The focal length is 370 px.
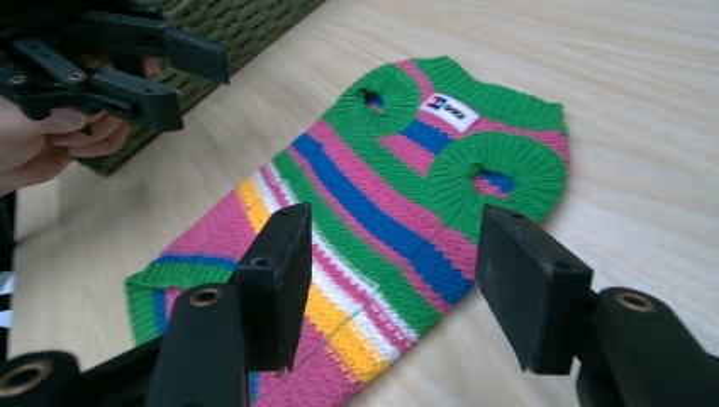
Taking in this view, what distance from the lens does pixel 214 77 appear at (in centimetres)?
22.8

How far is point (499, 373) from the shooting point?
14.7 centimetres

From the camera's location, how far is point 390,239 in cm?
18.9

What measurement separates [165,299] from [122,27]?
0.552 ft

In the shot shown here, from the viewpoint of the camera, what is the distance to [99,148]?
0.870 feet

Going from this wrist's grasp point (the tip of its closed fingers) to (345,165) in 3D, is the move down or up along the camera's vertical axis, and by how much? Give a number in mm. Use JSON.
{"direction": "up", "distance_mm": 30}

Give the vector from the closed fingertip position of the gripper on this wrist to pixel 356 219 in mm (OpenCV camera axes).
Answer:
(-10, 2, 92)

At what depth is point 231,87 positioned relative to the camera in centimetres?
35.6

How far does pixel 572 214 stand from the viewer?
16.9 centimetres

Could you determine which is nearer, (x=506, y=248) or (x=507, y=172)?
(x=506, y=248)

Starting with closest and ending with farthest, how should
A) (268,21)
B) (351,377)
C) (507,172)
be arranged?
(351,377), (507,172), (268,21)

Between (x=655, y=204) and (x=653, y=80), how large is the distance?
75 millimetres

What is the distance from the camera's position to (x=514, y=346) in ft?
0.274

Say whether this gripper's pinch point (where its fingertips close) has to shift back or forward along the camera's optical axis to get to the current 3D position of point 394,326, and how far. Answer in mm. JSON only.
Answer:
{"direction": "forward", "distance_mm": 52}

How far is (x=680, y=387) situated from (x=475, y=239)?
0.121 m

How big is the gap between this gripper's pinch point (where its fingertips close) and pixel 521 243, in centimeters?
4.2

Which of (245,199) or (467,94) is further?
(245,199)

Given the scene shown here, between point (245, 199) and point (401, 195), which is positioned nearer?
point (401, 195)

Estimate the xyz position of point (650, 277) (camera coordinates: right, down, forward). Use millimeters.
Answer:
(115, 29, 144)

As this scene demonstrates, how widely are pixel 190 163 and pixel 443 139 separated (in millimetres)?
217

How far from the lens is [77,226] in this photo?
33.2 centimetres

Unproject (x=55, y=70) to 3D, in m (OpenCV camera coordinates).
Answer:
(-0.151, -0.066, 0.182)

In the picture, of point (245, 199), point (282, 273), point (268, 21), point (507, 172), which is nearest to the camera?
point (282, 273)

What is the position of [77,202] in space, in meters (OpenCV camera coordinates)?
(-0.274, -0.001, 0.356)

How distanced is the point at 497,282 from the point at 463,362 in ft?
0.255

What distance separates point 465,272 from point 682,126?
0.404 ft

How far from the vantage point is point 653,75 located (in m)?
0.190
